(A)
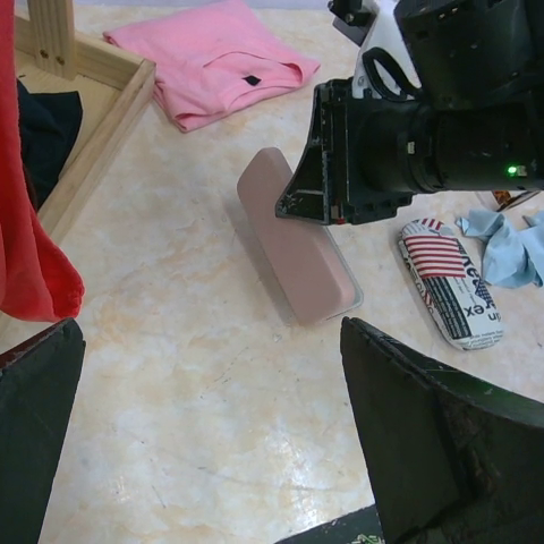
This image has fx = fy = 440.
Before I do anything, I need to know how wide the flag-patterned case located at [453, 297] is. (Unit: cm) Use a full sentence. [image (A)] Width-wise, the flag-patterned case located at [453, 297] comes in at 6.5 cm.
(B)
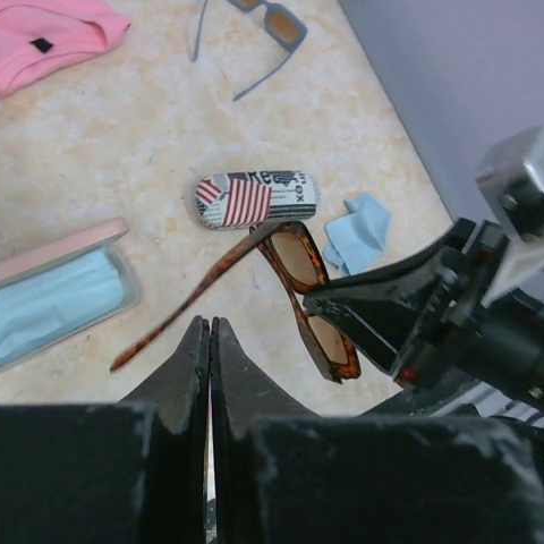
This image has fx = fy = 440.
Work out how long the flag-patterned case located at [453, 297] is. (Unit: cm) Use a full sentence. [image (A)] The real-world length of the flag-patterned case located at [453, 297] comes to approximately 15.6 cm.
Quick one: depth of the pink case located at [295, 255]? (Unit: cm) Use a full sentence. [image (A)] Seen from the camera, the pink case located at [295, 255] lies at a depth of 39.8 cm.
